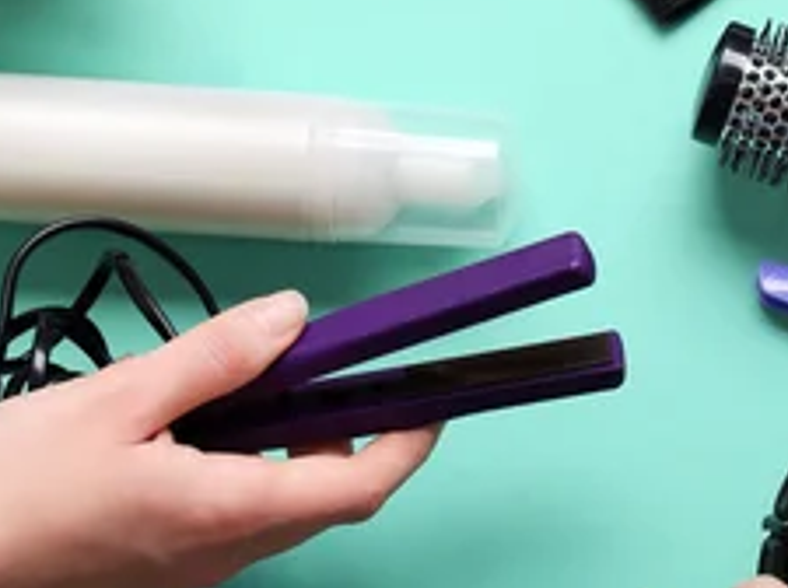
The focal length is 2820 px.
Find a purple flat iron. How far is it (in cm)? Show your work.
Location: (418, 383)
Edges: (176, 432), (593, 281)
Apparent span = sqrt((593 - 176)^2 + (432 - 281)^2) = 443 px
Real span ≈ 13.3 cm
Depth = focal length * real span / apparent span = 2820 * 13.3 / 443 = 84.7 cm
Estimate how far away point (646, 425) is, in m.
0.968
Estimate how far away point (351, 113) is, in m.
0.944
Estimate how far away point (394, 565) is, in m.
0.960
